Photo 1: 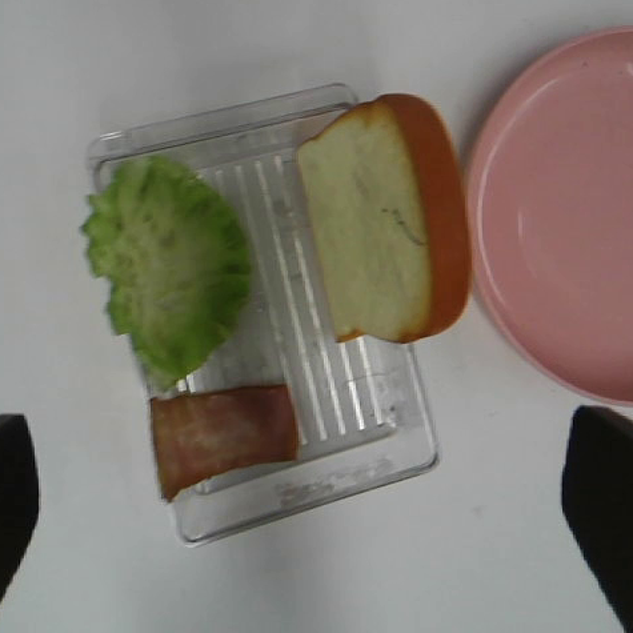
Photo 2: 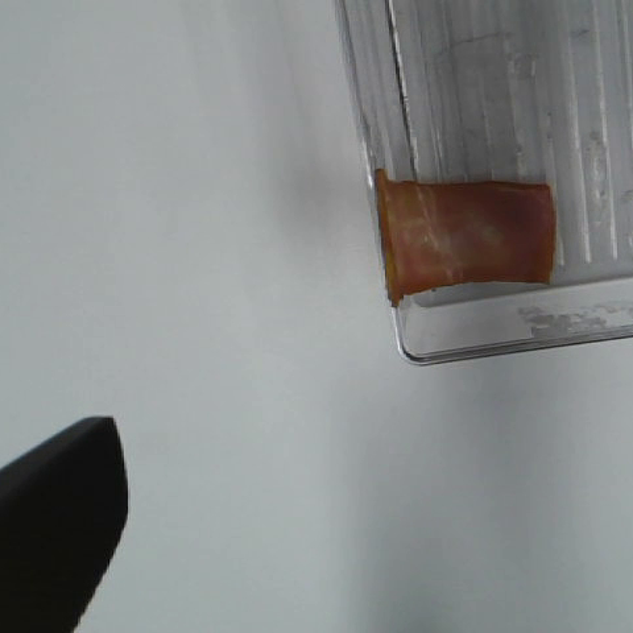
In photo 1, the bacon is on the left.
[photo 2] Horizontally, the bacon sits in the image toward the right.
